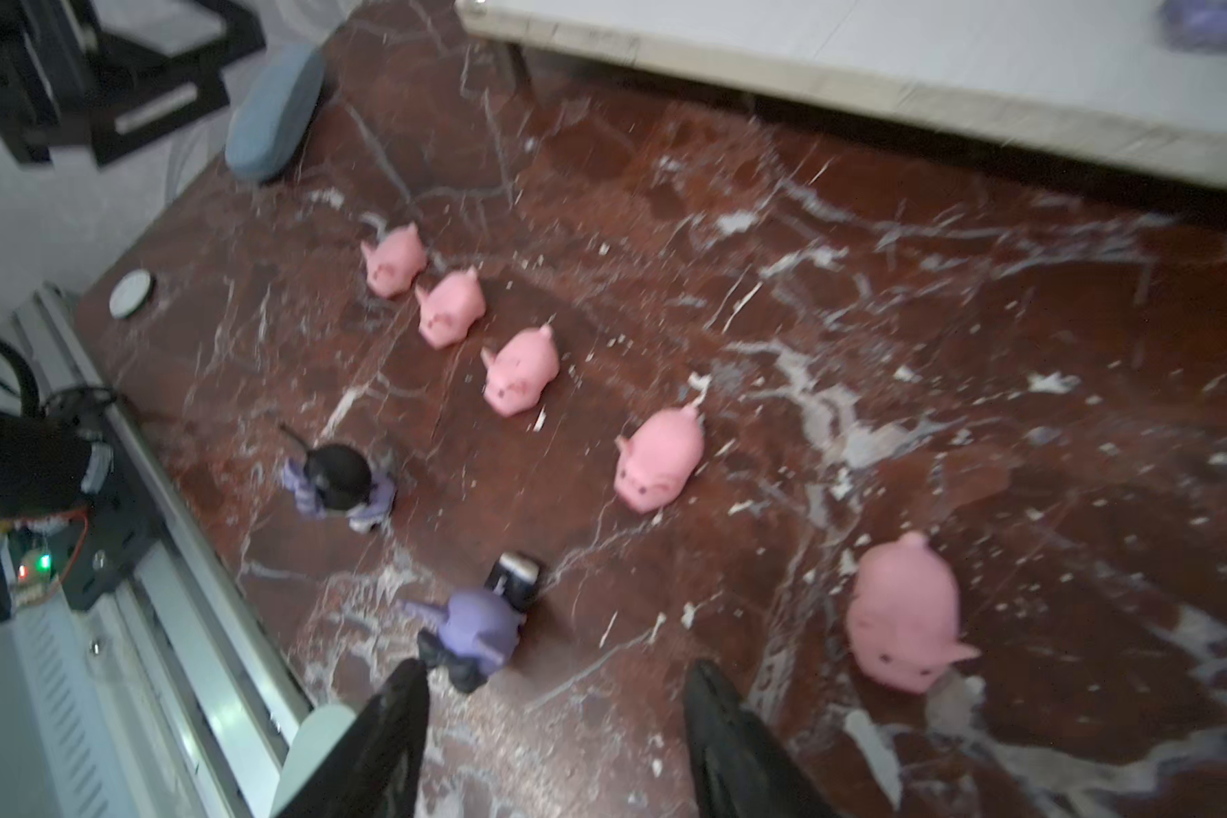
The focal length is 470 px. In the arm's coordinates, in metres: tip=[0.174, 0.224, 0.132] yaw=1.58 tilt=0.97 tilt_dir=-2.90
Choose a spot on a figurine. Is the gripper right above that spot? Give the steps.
Figurine: pixel (396, 262)
Where the gripper would land: (637, 672)
Offset right in the picture ≈ -0.138 m
Offset up in the picture ≈ 0.234 m
Picture right, in the arm's axes = (cos(yaw), sin(yaw)) = (cos(1.58), sin(1.58)) = (-0.009, 1.000)
Picture up, in the arm's axes = (-sin(yaw), cos(yaw)) = (-1.000, -0.009)
Move = offset right × picture right + offset up × picture up = -0.138 × (-0.009, 1.000) + 0.234 × (-1.000, -0.009) = (-0.233, -0.140) m
Target = tip + move = (0.174, 0.224) + (-0.233, -0.140) = (-0.059, 0.084) m
Length of the move = √((-0.233)² + (-0.140)²) = 0.272 m
Lined up (within 0.02 m)? 0.272 ≥ 0.02, so no
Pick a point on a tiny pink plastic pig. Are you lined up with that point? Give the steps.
Tiny pink plastic pig: pixel (904, 622)
Where the gripper would land: (637, 672)
Offset right in the picture ≈ 0.096 m
Offset up in the picture ≈ 0.014 m
Picture right, in the arm's axes = (cos(yaw), sin(yaw)) = (cos(1.58), sin(1.58)) = (-0.009, 1.000)
Picture up, in the arm's axes = (-sin(yaw), cos(yaw)) = (-1.000, -0.009)
Move = offset right × picture right + offset up × picture up = 0.096 × (-0.009, 1.000) + 0.014 × (-1.000, -0.009) = (-0.015, 0.096) m
Target = tip + move = (0.174, 0.224) + (-0.015, 0.096) = (0.159, 0.320) m
Length of the move = √((-0.015)² + 0.096²) = 0.097 m
Lined up (within 0.02 m)? 0.097 ≥ 0.02, so no
